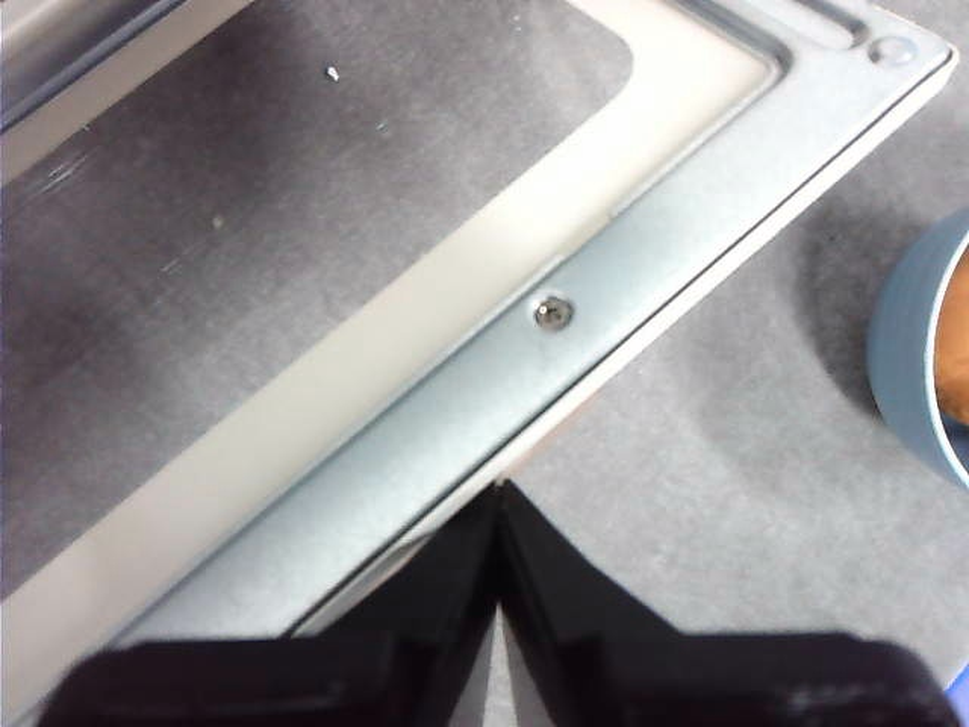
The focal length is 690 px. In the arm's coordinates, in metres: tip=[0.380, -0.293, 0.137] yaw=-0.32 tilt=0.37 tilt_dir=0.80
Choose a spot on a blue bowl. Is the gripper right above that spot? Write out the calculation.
Blue bowl: at (910, 299)
Going straight down, the gripper lands at: (441, 439)
Gap right in the picture ≈ 0.171 m
Gap up in the picture ≈ 0.049 m
Picture right, in the arm's axes = (cos(yaw), sin(yaw)) = (cos(-0.32), sin(-0.32)) = (0.949, -0.315)
Picture up, in the arm's axes = (-sin(yaw), cos(yaw)) = (0.315, 0.949)
Move = gap right × picture right + gap up × picture up = 0.171 × (0.949, -0.315) + 0.049 × (0.315, 0.949) = (0.178, -0.007) m
Target = tip + move = (0.380, -0.293) + (0.178, -0.007) = (0.558, -0.300) m
Length of the move = √(0.178² + (-0.007)²) = 0.178 m
Lined up (within 0.02 m)? 0.178 ≥ 0.02, so no
